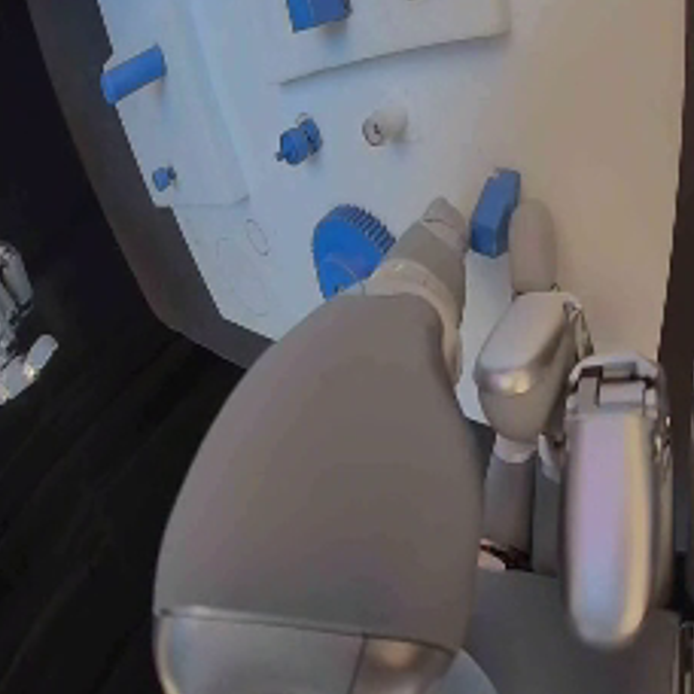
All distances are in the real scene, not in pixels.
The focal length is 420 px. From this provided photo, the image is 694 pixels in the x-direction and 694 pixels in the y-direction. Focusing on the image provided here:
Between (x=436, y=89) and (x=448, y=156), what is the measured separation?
0.022 metres

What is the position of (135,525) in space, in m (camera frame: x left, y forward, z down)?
(0.475, 0.854, 0.304)

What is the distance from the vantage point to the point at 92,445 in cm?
105.9

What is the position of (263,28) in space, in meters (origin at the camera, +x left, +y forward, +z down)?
(0.043, 0.166, -0.110)

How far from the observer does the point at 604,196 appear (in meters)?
0.114

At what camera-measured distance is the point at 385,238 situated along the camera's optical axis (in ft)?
0.618

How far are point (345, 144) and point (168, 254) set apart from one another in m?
0.301

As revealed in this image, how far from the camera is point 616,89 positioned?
9.3cm

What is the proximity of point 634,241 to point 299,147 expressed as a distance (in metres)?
0.142

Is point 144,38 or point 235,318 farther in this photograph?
point 235,318

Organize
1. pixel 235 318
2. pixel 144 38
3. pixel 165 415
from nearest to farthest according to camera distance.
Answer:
1. pixel 144 38
2. pixel 235 318
3. pixel 165 415

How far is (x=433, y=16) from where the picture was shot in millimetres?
113

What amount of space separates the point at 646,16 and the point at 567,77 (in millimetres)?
28

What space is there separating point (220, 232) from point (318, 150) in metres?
0.139

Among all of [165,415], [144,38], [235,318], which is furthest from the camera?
[165,415]

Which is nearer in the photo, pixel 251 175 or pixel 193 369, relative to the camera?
pixel 251 175

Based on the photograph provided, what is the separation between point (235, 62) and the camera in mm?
193

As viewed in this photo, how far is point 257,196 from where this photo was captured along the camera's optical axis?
247 millimetres

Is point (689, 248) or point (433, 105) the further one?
point (433, 105)

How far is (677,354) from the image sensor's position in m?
0.124

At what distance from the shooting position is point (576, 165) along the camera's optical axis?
115 mm

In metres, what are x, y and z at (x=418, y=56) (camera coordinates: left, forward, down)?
(-0.021, 0.131, -0.081)

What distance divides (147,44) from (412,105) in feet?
0.616
